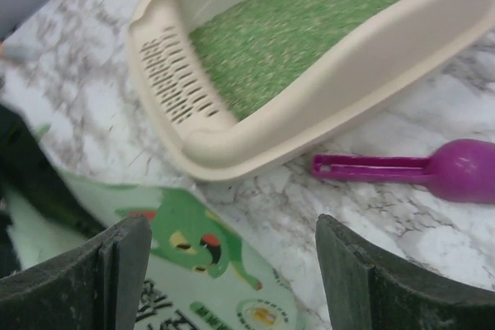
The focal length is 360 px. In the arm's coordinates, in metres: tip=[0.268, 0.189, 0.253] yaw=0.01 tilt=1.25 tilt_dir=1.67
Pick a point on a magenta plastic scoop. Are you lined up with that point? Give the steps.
Magenta plastic scoop: at (477, 172)
Where the gripper would land if lowered straight down: (303, 276)
Offset right in the picture: about 0.165 m
Offset up in the picture: about 0.080 m
Picture right, in the arm's axes = (cos(yaw), sin(yaw)) = (cos(0.01), sin(0.01)) = (1.000, 0.010)
Picture up, in the arm's axes = (-sin(yaw), cos(yaw)) = (-0.010, 1.000)
Move = offset right * picture right + offset up * picture up = 0.165 * (1.000, 0.010) + 0.080 * (-0.010, 1.000) = (0.164, 0.082) m
Goal = tip + move = (0.268, 0.189) + (0.164, 0.082) = (0.432, 0.271) m
Distance to move = sqrt(0.164^2 + 0.082^2) = 0.183 m
Lined up (within 0.02 m)? 0.183 >= 0.02, so no
